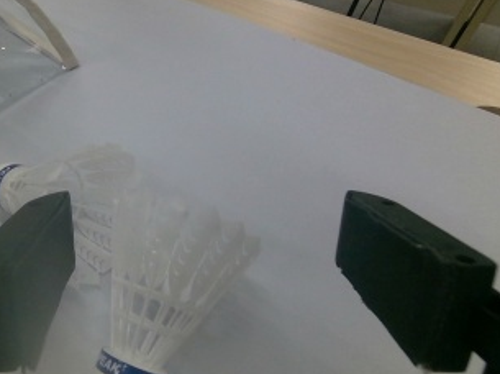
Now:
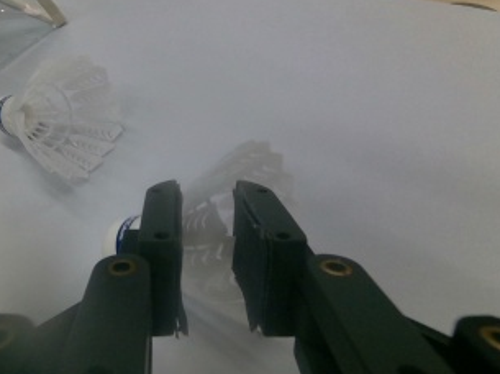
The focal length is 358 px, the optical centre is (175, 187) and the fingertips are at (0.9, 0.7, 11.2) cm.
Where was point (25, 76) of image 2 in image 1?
[27, 128]
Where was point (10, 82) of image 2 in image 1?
[8, 132]
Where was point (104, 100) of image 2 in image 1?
[123, 185]
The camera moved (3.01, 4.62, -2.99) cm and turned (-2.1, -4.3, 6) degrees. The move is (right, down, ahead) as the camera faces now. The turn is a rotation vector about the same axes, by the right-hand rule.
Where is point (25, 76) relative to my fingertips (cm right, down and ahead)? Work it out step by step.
In image 1: (27, 128)
Lens distortion: small
Corrected for the turn = (27, 128) rotated by (2.1, 4.3, -6) degrees = (51, 130)
Disparity in y = 130 - 76 = 54 px
Pixels from centre = 130 - 187 = -57 px
Depth = (focal length × move down - pixels from centre × move ahead) / disparity = (358 × 4.62 - (-57) × (-2.99)) / 54 = (1653.96 - 170.43) / 54 = 1483.53 / 54 = 27.5 cm
Right of the camera ≈ -11.6 cm
Down from the camera ≈ -8.6 cm
From the fingertips = (right, down, depth) - fingertips = (-11.6, -8.6, 27.5) - (0.9, 0.7, 11.2) = (-12.5, -9.3, 16.3) cm
If I closed now, would that point be between the fingertips? no
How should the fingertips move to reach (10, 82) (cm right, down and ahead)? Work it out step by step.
In image 1: (8, 132)
Lens distortion: small
Corrected for the turn = (8, 132) rotated by (2.1, 4.3, -6) degrees = (34, 136)
Disparity in y = 136 - 82 = 54 px
Pixels from centre = 136 - 187 = -51 px
Depth = (focal length × move down - pixels from centre × move ahead) / disparity = (358 × 4.62 - (-51) × (-2.99)) / 54 = (1653.96 - 152.49) / 54 = 1501.47 / 54 = 27.8 cm
Right of the camera = (x - centre x) × depth / focal length = (10 - 175) × 27.8 / 358 = -12.8 cm
Down from the camera = (y - centre y) × depth / focal length = (82 - 187) × 27.8 / 358 = -8.2 cm
From the fingertips = (right, down, depth) - fingertips = (-12.8, -8.2, 27.8) - (0.9, 0.7, 11.2) = (-13.7, -8.9, 16.6) cm
If I closed now, would that point be between the fingertips? no
